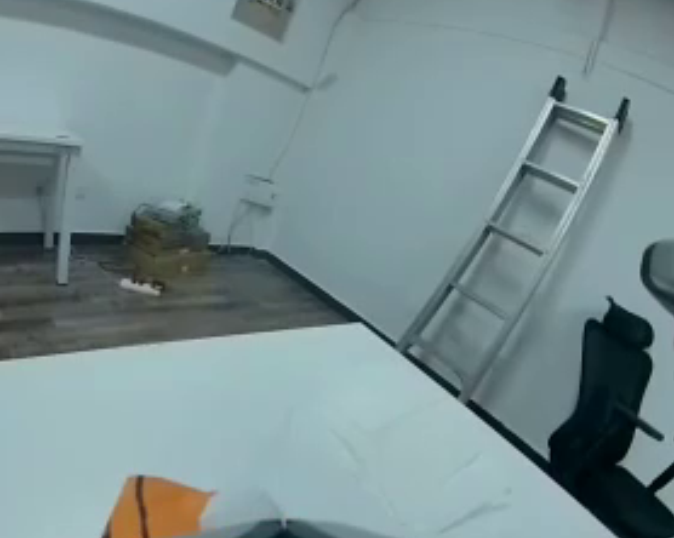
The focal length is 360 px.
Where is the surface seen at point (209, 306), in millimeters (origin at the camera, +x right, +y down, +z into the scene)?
(-663, 184, 1829)

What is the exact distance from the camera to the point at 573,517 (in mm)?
332

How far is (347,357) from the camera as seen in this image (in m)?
0.472

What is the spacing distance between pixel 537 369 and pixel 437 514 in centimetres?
171.5

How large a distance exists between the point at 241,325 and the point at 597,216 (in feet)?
5.858

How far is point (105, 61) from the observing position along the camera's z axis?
155.6cm

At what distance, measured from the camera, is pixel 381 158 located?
2.212 m

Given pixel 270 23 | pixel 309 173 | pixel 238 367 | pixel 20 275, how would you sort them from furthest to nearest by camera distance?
pixel 309 173
pixel 270 23
pixel 20 275
pixel 238 367

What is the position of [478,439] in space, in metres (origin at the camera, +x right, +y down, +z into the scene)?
(0.182, 0.204, 0.414)

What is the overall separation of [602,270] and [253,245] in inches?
85.63

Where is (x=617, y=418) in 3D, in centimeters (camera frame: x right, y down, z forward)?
(110.2, 51.4, 119.0)

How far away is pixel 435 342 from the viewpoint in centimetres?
203.2

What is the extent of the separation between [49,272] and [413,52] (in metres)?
2.310

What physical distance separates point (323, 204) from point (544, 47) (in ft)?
5.045

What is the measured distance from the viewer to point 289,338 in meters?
0.459

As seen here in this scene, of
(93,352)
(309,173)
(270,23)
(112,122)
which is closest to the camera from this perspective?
(93,352)

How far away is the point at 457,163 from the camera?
6.447ft

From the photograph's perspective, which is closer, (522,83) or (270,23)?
(522,83)

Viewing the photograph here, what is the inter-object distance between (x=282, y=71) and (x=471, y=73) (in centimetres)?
111.3

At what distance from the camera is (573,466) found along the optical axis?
114.0cm

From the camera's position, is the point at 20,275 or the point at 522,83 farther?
the point at 522,83

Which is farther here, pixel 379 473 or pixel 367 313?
pixel 367 313

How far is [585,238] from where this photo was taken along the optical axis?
161.8 centimetres
